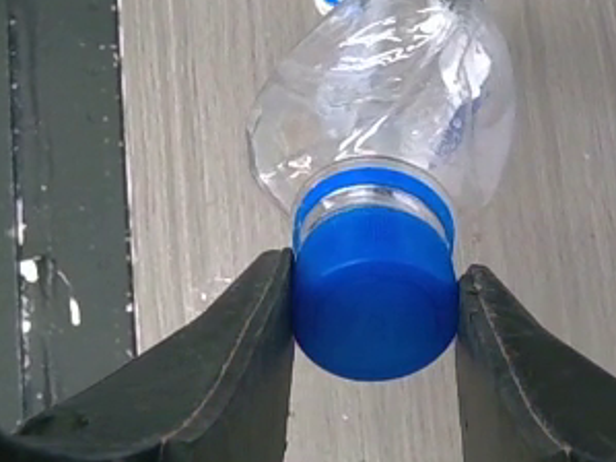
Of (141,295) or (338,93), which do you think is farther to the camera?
(141,295)

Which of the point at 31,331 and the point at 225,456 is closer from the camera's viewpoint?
the point at 225,456

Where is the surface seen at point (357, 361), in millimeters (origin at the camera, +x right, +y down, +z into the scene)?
(9, 22, 141)

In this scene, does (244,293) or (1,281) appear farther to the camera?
(1,281)

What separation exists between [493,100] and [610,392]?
0.359 feet

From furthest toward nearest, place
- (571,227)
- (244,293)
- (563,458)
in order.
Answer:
(571,227) → (244,293) → (563,458)

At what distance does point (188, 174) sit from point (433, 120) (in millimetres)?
289

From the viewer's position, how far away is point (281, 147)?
184 mm

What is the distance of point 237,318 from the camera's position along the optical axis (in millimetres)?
111

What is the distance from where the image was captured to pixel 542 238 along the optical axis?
42.4 centimetres

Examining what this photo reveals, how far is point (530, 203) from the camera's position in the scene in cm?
42.6

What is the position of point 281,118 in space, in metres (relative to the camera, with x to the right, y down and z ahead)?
(-0.006, -0.026, 0.184)

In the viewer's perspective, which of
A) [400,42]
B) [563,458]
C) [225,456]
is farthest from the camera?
[400,42]

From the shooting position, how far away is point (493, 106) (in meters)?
0.182

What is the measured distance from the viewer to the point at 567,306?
0.420 m

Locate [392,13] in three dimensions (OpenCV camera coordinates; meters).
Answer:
(0.019, -0.050, 0.182)

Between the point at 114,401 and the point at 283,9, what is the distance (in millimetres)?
389

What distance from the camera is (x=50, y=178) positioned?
45.4 centimetres

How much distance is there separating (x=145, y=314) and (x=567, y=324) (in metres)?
0.225

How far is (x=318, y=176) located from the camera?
15.9cm

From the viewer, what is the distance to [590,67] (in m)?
0.426

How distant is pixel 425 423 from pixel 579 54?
0.216m

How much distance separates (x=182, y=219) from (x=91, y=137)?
2.69 inches
